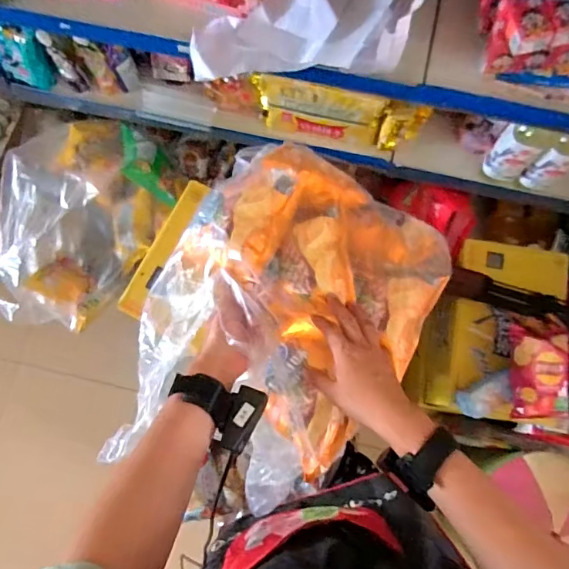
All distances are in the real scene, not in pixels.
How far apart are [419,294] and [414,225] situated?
0.390 feet

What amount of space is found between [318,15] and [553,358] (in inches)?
30.49

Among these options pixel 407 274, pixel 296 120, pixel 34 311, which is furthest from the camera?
pixel 34 311

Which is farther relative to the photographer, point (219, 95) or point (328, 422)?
point (219, 95)

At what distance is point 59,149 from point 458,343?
106.9 cm

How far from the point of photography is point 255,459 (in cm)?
60.9

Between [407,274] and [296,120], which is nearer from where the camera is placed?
[407,274]

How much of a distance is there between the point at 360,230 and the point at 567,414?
0.668m

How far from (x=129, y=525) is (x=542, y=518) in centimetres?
101.9

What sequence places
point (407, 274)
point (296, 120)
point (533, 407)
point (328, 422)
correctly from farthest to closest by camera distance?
point (296, 120)
point (533, 407)
point (407, 274)
point (328, 422)

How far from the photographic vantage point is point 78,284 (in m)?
1.168

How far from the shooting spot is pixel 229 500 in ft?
3.584

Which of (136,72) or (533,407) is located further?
(136,72)

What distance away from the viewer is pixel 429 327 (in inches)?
48.10

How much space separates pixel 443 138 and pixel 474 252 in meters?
0.267

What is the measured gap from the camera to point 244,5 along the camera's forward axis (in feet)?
2.641

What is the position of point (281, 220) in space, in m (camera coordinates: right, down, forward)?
(-0.005, -0.086, 0.618)

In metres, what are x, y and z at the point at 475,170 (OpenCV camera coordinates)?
(0.425, -0.255, 1.036)

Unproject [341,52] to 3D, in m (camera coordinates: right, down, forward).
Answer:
(0.090, -0.367, 0.735)

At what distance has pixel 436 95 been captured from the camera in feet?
2.659

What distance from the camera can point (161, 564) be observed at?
41.2 centimetres

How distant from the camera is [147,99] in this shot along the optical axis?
3.612 feet

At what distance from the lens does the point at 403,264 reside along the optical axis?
0.631 metres
